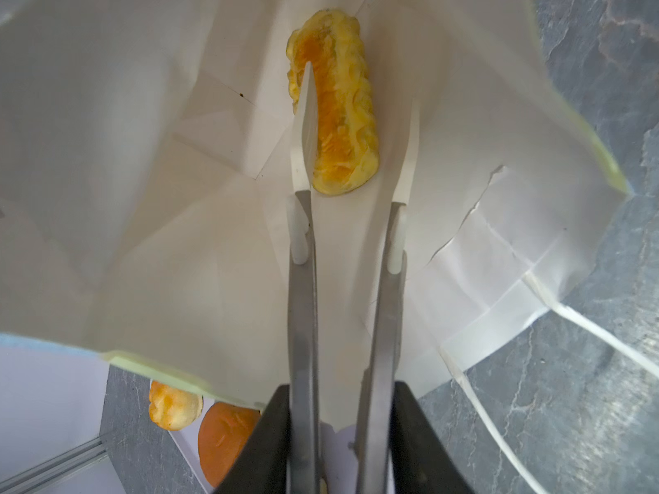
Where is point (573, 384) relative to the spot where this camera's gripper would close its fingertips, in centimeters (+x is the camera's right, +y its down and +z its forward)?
(15.2, 3.1, 7.8)

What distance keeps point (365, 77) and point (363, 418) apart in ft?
0.59

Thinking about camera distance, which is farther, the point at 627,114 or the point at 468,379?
the point at 468,379

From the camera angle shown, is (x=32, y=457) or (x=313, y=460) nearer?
(x=313, y=460)

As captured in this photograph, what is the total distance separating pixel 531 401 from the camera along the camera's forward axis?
185 mm

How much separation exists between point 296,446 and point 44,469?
868 millimetres

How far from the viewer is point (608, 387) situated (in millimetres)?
163

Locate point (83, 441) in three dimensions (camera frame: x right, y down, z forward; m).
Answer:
(-0.553, 0.409, 0.647)

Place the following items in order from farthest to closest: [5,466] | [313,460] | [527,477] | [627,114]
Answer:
[5,466]
[527,477]
[627,114]
[313,460]

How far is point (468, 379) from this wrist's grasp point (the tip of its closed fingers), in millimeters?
157

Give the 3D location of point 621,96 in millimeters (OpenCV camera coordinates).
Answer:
(171, -82, 156)

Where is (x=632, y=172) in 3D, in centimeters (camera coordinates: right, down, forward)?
(17.5, -4.0, 15.5)

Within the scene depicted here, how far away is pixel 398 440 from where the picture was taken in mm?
77

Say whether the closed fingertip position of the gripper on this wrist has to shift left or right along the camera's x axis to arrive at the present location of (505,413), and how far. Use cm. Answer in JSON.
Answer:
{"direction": "right", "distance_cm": 12.2}

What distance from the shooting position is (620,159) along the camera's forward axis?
0.516ft

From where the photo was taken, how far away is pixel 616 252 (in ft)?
0.52

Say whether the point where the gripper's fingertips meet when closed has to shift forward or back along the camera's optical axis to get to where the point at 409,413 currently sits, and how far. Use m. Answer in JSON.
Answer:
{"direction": "back", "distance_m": 0.017}

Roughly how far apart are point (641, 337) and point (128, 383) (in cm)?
71.1

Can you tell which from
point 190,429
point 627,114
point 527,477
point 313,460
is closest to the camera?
point 313,460

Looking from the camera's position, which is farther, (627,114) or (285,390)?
(627,114)

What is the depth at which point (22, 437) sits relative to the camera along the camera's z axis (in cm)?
55.6

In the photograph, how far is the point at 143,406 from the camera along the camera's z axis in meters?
0.51

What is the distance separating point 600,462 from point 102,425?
0.84 metres

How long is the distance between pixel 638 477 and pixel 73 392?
33.32 inches

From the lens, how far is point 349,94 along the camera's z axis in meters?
0.17

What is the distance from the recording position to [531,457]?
0.609ft

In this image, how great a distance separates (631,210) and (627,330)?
0.07m
